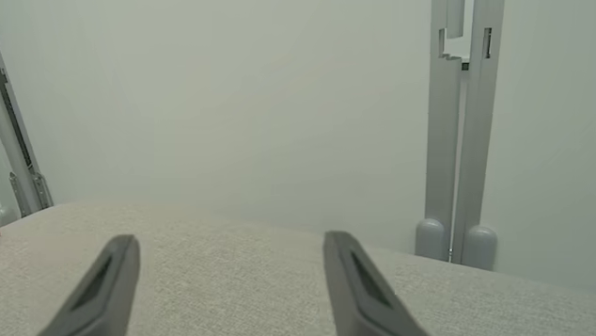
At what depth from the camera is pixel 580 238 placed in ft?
2.102

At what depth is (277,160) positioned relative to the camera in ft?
2.644

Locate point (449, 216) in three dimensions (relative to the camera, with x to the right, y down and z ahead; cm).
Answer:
(21.5, 7.1, 71.2)

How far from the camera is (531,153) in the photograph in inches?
24.86

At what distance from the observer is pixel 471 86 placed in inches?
25.07

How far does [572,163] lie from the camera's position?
615 millimetres

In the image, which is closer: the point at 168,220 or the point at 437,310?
the point at 437,310

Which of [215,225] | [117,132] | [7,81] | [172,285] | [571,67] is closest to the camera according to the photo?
[172,285]

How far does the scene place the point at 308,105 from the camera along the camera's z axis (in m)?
0.746

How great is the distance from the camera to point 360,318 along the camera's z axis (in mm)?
85

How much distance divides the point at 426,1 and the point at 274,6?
0.213 meters

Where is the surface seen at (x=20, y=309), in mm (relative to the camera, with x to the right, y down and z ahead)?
(-233, 118, 345)

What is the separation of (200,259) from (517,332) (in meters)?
0.246

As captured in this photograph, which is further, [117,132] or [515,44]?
[117,132]

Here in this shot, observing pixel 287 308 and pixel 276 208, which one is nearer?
pixel 287 308

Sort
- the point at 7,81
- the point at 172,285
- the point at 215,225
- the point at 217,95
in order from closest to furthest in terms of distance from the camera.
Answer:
1. the point at 172,285
2. the point at 215,225
3. the point at 217,95
4. the point at 7,81

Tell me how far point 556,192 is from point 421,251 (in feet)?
0.632

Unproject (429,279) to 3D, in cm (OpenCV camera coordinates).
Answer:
(10.0, 8.7, 37.4)

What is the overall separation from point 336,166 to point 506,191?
0.778ft

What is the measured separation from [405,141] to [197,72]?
37.1 centimetres

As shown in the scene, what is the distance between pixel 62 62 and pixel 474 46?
2.637 feet

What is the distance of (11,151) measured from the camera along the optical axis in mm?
1099

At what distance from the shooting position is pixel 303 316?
0.321m
